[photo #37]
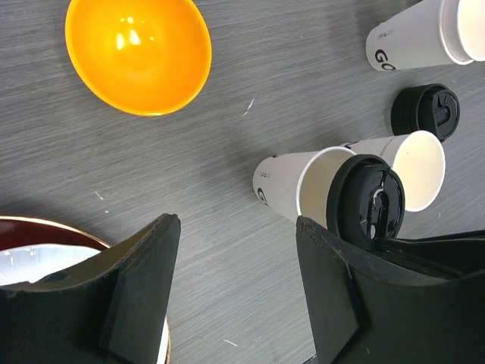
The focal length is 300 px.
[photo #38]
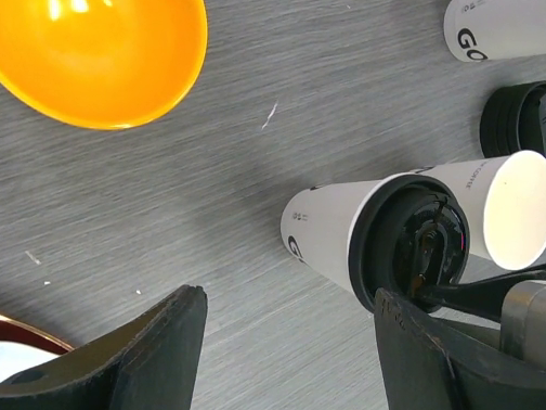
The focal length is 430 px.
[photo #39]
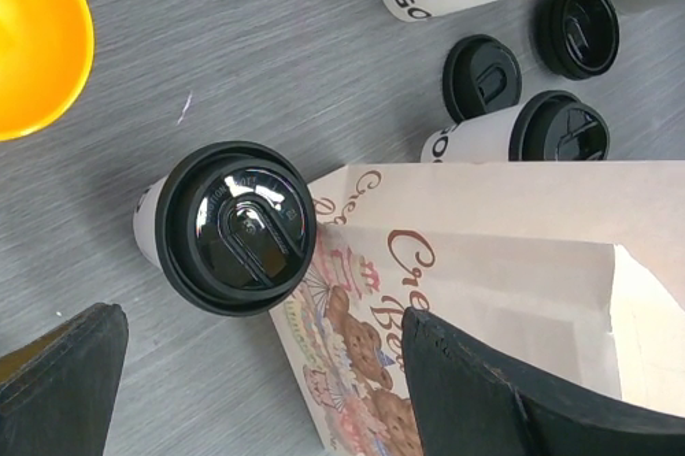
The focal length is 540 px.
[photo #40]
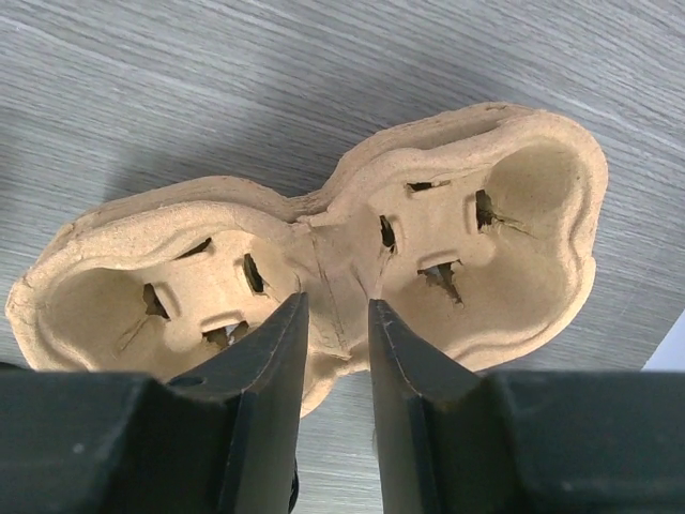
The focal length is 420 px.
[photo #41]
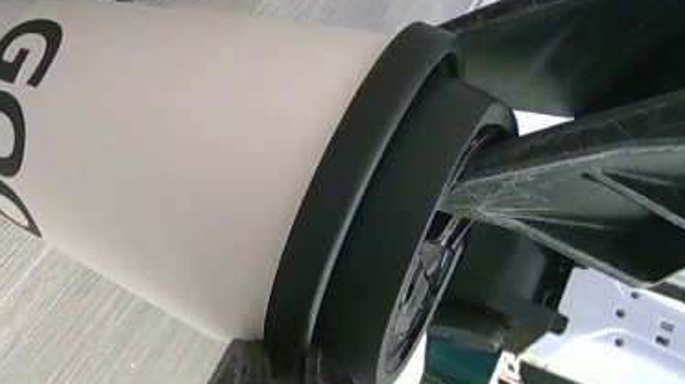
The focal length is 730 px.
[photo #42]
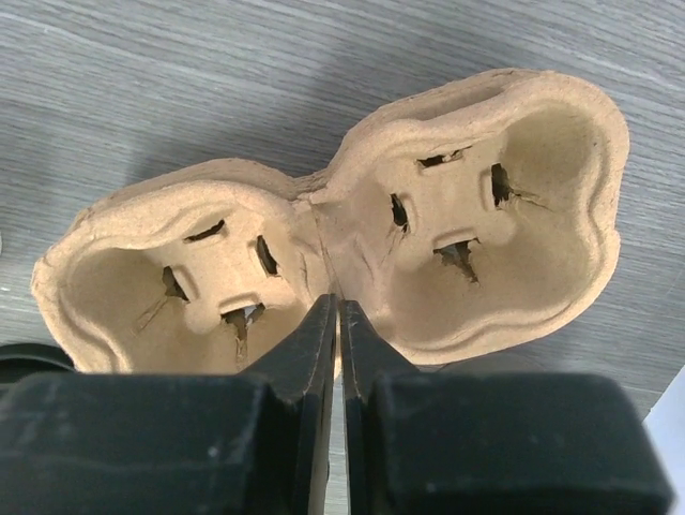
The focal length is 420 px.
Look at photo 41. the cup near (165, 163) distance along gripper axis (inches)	1
